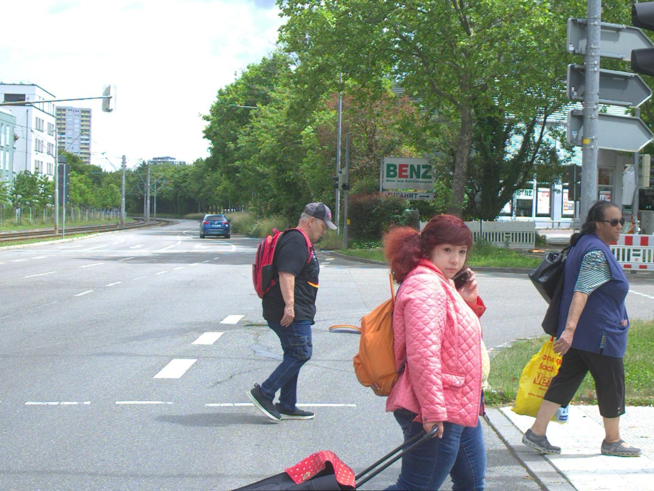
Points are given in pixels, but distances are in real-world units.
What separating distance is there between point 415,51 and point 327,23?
5.74 metres

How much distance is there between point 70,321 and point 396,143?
40751 mm

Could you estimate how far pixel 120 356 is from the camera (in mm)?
14425

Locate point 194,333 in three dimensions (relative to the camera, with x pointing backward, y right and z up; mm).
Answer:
(-16843, -1592, -1051)

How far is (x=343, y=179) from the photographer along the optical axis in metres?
59.1

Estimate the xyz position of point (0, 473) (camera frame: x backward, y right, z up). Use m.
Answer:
(-8.31, -1.94, -1.34)

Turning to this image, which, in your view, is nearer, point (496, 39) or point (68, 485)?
point (68, 485)

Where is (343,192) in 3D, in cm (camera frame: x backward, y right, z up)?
(-5920, 67, 224)

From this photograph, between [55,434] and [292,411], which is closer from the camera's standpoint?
[55,434]

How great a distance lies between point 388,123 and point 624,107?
4363 cm

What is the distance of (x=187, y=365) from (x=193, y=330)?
3.62m

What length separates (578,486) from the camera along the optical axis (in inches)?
307

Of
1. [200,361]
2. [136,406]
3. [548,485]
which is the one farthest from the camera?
[200,361]

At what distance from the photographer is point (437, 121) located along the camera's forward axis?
162 feet

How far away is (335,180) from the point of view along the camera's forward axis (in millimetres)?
58899

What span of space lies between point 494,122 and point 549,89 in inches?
341

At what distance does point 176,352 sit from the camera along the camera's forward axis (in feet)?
48.9

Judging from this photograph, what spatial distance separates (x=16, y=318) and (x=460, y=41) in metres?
28.0

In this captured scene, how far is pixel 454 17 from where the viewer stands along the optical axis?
42.5m

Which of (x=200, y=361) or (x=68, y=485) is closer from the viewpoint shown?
(x=68, y=485)

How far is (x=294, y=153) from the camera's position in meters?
69.7

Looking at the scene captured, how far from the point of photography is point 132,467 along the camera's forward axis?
848 centimetres

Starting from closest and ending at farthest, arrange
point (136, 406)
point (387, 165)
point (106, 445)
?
point (106, 445) → point (136, 406) → point (387, 165)
